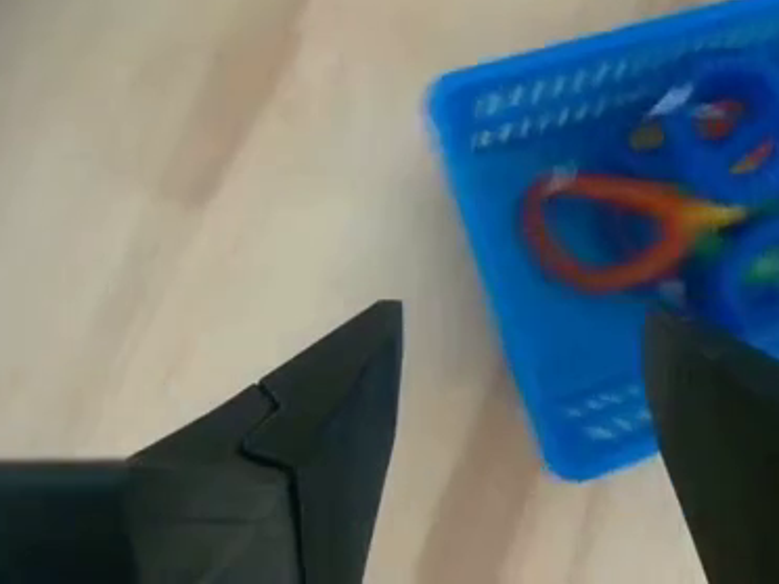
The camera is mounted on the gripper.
### Give the up/down error between the gripper's forward axis and the blue tray at [526, 109], measured in the wrist camera view. Reply in plain English.
Looks like 1.0 cm up.

### How far ahead along the tool axis is the blue tray at [526, 109] from the TCP? Reply in plain English.
11.9 cm in the pointing direction.

